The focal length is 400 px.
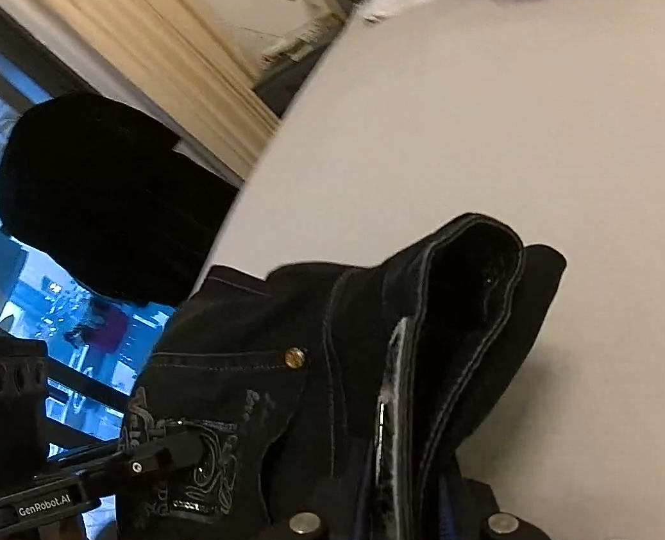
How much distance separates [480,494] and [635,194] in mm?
266

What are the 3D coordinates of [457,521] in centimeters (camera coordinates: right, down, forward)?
(2.8, 5.8, 7.4)

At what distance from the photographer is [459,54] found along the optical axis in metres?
0.54

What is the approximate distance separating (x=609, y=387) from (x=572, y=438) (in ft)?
0.12

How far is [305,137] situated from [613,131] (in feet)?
1.65

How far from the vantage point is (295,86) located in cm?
162.8

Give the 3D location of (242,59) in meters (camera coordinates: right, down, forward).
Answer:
(-0.489, -1.074, 1.749)

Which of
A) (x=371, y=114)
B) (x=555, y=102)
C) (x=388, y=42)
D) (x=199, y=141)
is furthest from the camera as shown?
(x=199, y=141)

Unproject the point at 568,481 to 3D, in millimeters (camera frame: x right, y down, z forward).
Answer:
(125, 111, 159)

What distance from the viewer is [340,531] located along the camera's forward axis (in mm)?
75

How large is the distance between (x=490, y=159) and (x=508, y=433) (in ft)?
0.85

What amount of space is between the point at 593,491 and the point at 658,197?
0.706 feet

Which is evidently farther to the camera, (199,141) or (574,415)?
(199,141)

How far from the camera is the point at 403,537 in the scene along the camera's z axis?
84 millimetres

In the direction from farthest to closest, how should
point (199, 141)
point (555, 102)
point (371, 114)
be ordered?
point (199, 141) → point (371, 114) → point (555, 102)

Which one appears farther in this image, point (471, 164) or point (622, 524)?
point (471, 164)

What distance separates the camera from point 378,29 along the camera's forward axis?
93.6cm

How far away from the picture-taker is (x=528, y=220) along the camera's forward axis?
0.28 m

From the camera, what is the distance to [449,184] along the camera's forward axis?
1.182 feet

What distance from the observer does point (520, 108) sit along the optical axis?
14.54 inches

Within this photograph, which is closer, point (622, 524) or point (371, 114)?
point (622, 524)

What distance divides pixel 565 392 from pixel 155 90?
5.455 feet

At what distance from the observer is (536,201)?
0.933 ft
